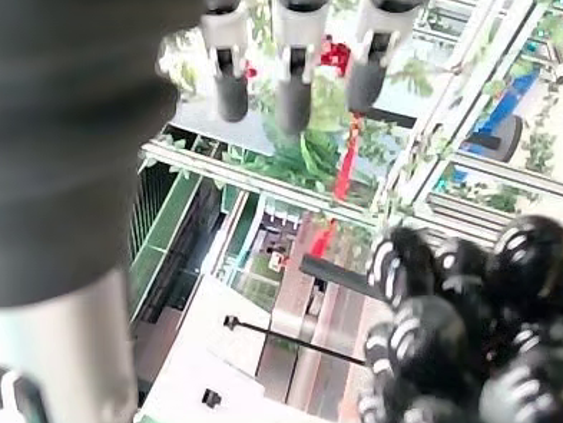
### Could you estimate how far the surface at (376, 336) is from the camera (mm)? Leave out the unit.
120

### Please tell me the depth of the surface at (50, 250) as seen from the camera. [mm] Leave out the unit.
66

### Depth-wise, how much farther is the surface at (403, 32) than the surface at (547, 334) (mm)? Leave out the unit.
42

